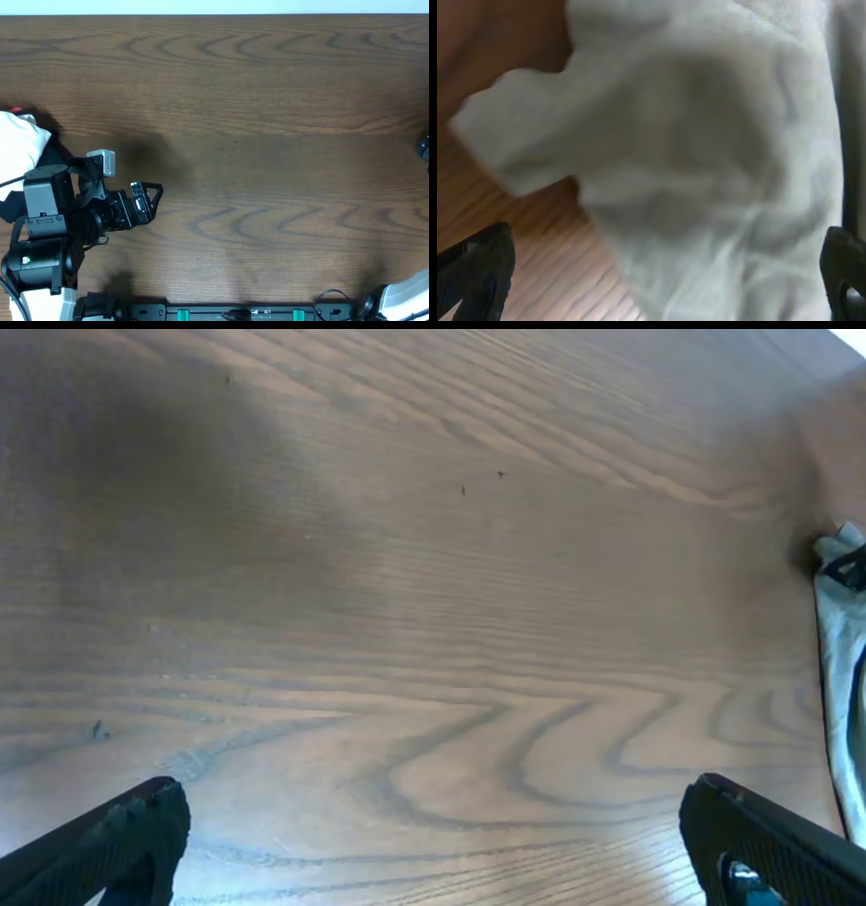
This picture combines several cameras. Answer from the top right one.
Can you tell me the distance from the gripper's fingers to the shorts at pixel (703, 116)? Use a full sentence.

The distance from the fingertips to the shorts at pixel (703, 116) is 4.0 cm.

